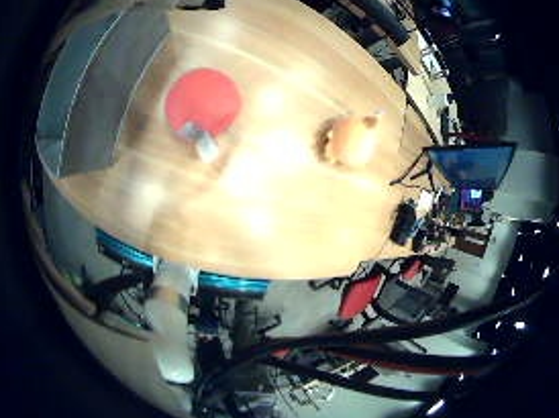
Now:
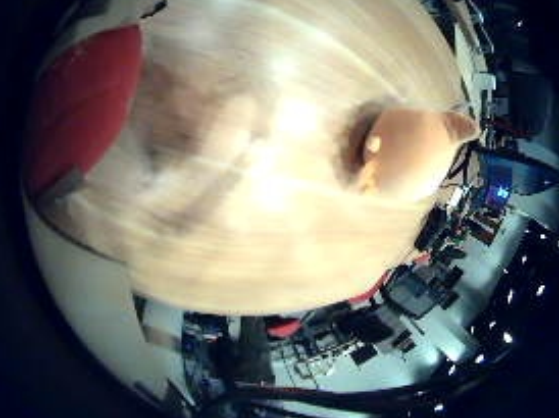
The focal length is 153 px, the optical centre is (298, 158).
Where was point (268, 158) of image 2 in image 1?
[281, 140]
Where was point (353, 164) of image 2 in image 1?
[323, 149]
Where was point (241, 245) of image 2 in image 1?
[262, 192]
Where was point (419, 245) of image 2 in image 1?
[395, 238]
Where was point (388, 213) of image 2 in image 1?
[352, 188]
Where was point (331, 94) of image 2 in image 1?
[310, 114]
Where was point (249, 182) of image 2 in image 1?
[272, 151]
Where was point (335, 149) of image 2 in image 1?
[313, 140]
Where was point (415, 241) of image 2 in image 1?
[390, 233]
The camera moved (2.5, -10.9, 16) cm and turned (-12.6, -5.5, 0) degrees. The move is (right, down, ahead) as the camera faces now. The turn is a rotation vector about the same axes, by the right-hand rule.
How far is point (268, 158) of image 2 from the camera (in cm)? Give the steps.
Same point in image 1: (281, 140)
Lens distortion: small
With the camera's turn undone = (281, 140) rotated by (12.6, 5.5, 0) degrees = (295, 105)
Parallax in y = 105 - 158 = -53 px
Pixels from centre = 105 - 158 = -53 px
Depth = (focal length × move down - pixels from centre × move ahead) / parallax = (153 × (-10.9) - (-53) × 16) / (-53) = (-1667.7 - (-848)) / (-53) = -819.7 / (-53) = 15.5 cm
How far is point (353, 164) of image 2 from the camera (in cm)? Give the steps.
Same point in image 1: (323, 149)
Lens distortion: small
With the camera's turn undone = (323, 149) rotated by (12.6, 5.5, 0) degrees = (340, 114)
Parallax in y = 114 - 164 = -50 px
Pixels from centre = 114 - 158 = -44 px
Depth = (focal length × move down - pixels from centre × move ahead) / parallax = (153 × (-10.9) - (-44) × 16) / (-50) = (-1667.7 - (-704)) / (-50) = -963.7 / (-50) = 19.3 cm
